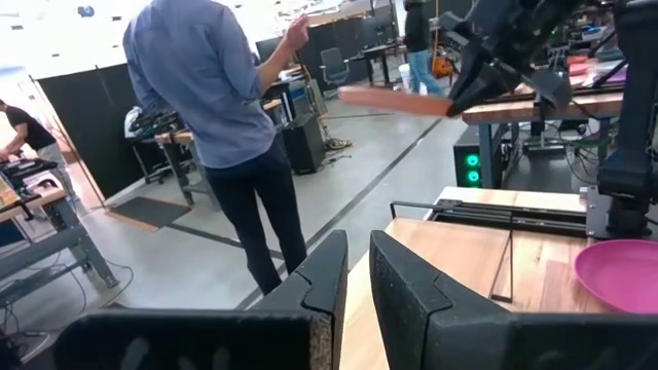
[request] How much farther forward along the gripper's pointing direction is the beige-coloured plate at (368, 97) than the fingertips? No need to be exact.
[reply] 34 centimeters along the approach axis.
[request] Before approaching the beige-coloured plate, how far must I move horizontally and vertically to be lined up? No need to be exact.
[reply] Move 4 centimeters to the right and 2 centimeters up to align with the beige-coloured plate.
